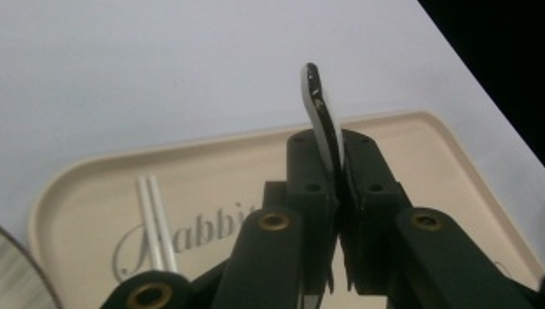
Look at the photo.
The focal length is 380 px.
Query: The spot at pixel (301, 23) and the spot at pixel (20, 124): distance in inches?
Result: Around 10.6 inches.
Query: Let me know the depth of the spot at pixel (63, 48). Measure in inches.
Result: The depth is 8.9 inches.
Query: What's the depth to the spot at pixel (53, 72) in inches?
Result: 8.5 inches from the camera.
